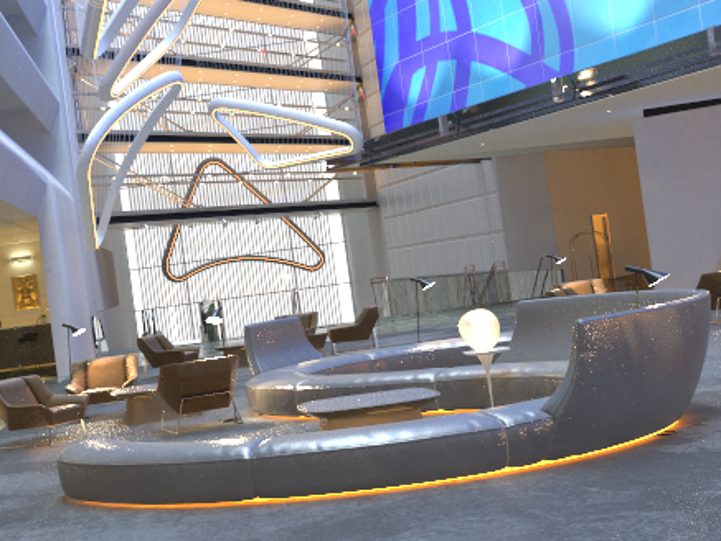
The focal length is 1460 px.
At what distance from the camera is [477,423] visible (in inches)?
400

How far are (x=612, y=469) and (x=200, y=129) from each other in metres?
40.1

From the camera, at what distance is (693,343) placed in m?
11.3

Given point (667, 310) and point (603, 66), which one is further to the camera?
point (603, 66)

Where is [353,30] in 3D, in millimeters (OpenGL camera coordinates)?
(-305, 9766, -59991)

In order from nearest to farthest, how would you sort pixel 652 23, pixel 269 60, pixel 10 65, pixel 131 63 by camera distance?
pixel 10 65
pixel 652 23
pixel 131 63
pixel 269 60

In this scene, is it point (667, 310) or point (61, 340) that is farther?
point (61, 340)

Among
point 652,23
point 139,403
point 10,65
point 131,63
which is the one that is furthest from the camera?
point 131,63

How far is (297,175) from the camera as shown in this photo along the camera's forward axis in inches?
2149

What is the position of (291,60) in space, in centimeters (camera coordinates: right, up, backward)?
(-262, 792, -5519)

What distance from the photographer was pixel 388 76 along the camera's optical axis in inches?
1599

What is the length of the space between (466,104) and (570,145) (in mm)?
9613

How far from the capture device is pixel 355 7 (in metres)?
59.5

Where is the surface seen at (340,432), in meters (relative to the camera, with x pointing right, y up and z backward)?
(-0.14, -1.13, -10.19)

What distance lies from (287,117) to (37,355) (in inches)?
354

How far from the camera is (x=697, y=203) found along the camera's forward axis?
3303 centimetres

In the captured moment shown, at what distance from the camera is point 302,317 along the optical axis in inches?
1103

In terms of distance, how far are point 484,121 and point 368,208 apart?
2528cm

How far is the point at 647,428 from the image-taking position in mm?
10945

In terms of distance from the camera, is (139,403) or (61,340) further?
(61,340)

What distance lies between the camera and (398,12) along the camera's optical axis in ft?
130

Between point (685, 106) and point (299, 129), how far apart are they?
77.6 ft

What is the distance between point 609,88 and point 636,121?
17.6 feet
